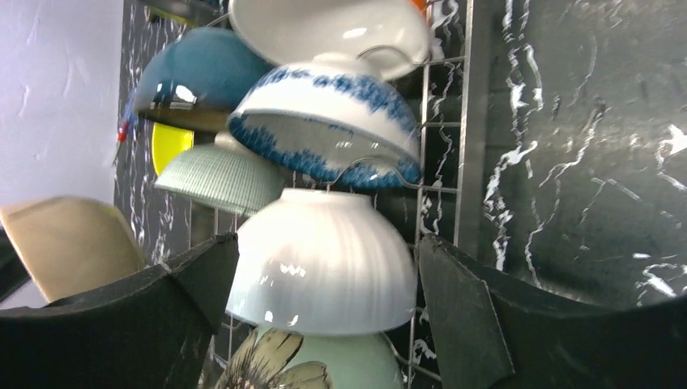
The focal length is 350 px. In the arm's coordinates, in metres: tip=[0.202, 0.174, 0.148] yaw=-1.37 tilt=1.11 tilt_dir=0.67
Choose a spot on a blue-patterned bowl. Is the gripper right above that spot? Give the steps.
Blue-patterned bowl: pixel (321, 117)
Going straight down, the gripper lands at: (382, 235)
Offset right in the picture ≈ -0.004 m
Offset up in the picture ≈ 0.055 m
Picture right, in the arm's axes = (cos(yaw), sin(yaw)) = (cos(-1.37), sin(-1.37)) = (0.199, -0.980)
Picture up, in the arm's axes = (-sin(yaw), cos(yaw)) = (0.980, 0.199)
Move = offset right × picture right + offset up × picture up = -0.004 × (0.199, -0.980) + 0.055 × (0.980, 0.199) = (0.053, 0.015) m
Goal = tip + move = (0.202, 0.174) + (0.053, 0.015) = (0.255, 0.189) m
Distance to move = √(0.053² + 0.015²) = 0.055 m
Lined up (within 0.02 m)? 0.055 ≥ 0.02, so no
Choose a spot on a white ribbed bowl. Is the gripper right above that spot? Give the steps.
White ribbed bowl: pixel (325, 281)
Going straight down, the gripper lands at: (382, 235)
Offset right in the picture ≈ -0.010 m
Offset up in the picture ≈ -0.020 m
Picture right, in the arm's axes = (cos(yaw), sin(yaw)) = (cos(-1.37), sin(-1.37)) = (0.199, -0.980)
Picture up, in the arm's axes = (-sin(yaw), cos(yaw)) = (0.980, 0.199)
Move = offset right × picture right + offset up × picture up = -0.010 × (0.199, -0.980) + (-0.020) × (0.980, 0.199) = (-0.022, 0.006) m
Goal = tip + move = (0.202, 0.174) + (-0.022, 0.006) = (0.180, 0.180) m
Distance to move = √((-0.022)² + 0.006²) = 0.023 m
Lined up (within 0.02 m)? 0.023 ≥ 0.02, so no
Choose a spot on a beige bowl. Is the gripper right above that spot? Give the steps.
Beige bowl: pixel (70, 234)
Going straight down, the gripper lands at: (382, 235)
Offset right in the picture ≈ -0.207 m
Offset up in the picture ≈ -0.002 m
Picture right, in the arm's axes = (cos(yaw), sin(yaw)) = (cos(-1.37), sin(-1.37)) = (0.199, -0.980)
Picture up, in the arm's axes = (-sin(yaw), cos(yaw)) = (0.980, 0.199)
Move = offset right × picture right + offset up × picture up = -0.207 × (0.199, -0.980) + (-0.002) × (0.980, 0.199) = (-0.043, 0.202) m
Goal = tip + move = (0.202, 0.174) + (-0.043, 0.202) = (0.159, 0.376) m
Distance to move = √((-0.043)² + 0.202²) = 0.207 m
Lined up (within 0.02 m)? 0.207 ≥ 0.02, so no
